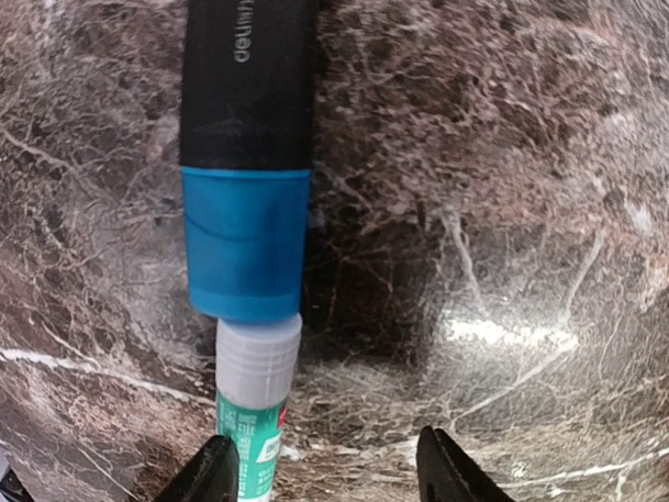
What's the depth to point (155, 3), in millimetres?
Around 68 mm.

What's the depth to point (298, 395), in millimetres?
Around 107 mm.

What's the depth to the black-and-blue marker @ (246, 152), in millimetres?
Around 66 mm.

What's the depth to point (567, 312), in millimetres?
Around 93 mm.

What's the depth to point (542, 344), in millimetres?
Around 97 mm.

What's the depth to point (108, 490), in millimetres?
Around 146 mm.

